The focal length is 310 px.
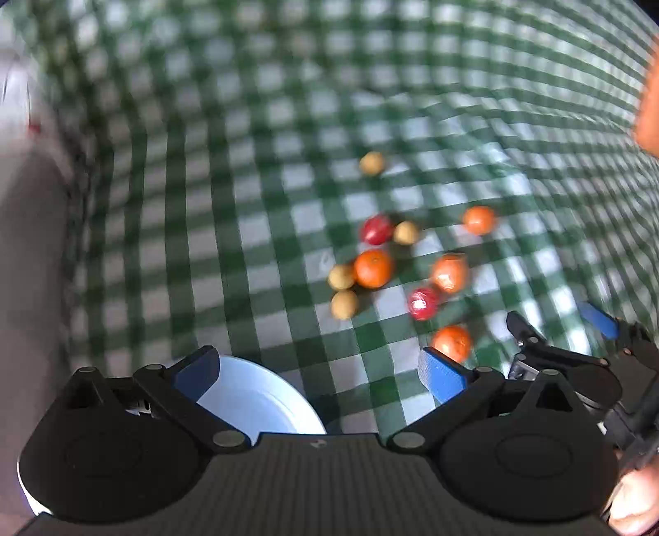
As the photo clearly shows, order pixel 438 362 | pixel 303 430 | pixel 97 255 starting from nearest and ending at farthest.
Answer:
pixel 438 362 → pixel 303 430 → pixel 97 255

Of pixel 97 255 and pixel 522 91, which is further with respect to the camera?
pixel 522 91

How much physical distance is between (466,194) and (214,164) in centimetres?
31.4

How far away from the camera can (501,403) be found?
0.080 m

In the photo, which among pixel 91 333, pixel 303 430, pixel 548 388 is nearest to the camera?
pixel 548 388

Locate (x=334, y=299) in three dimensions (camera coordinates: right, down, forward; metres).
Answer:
(0.013, 0.023, 0.287)

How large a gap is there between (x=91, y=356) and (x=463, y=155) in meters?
0.521

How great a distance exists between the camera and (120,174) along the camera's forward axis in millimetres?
341

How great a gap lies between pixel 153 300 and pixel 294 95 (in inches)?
11.95

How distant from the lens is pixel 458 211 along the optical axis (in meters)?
0.335

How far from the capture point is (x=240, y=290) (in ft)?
0.967

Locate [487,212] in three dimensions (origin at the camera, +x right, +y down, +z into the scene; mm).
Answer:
(191, -72, 310)

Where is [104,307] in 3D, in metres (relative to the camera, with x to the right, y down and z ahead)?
(-0.238, 0.036, 0.276)

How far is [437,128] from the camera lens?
0.373m

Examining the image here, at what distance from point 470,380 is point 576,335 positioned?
1.058 ft

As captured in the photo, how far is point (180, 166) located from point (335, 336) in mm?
281

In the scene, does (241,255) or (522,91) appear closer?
(241,255)

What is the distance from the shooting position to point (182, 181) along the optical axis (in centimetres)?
33.8

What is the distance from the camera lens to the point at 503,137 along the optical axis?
370 millimetres

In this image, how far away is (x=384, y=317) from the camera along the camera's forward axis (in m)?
0.292

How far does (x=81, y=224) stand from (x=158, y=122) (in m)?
0.176

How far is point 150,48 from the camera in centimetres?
27.0

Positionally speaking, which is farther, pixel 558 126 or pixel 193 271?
pixel 558 126
